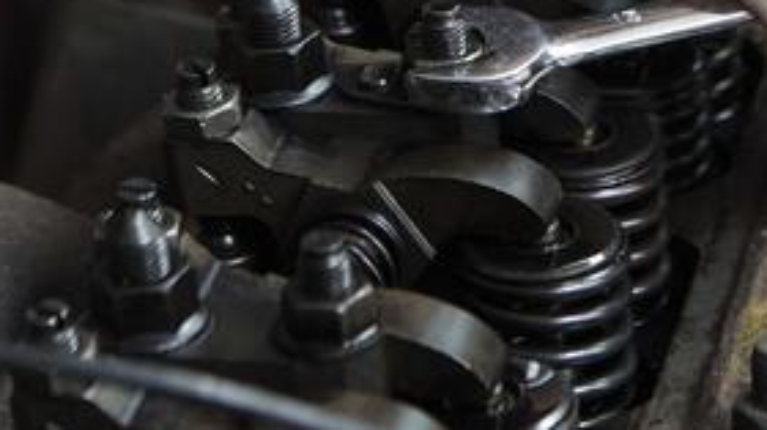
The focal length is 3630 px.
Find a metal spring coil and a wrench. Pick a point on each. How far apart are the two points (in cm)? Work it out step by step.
Metal spring coil: at (560, 302), depth ~ 62.7 cm
Wrench: at (713, 12), depth ~ 67.2 cm
Offset in the image plane ~ 5.6 cm
Depth offset = 67.2 - 62.7 = 4.5 cm
Straight-line distance = sqrt(offset in the image plane**2 + depth offset**2) = sqrt(5.6**2 + 4.5**2) = 7.2 cm
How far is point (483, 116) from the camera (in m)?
0.64
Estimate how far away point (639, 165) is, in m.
0.66
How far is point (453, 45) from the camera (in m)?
0.64
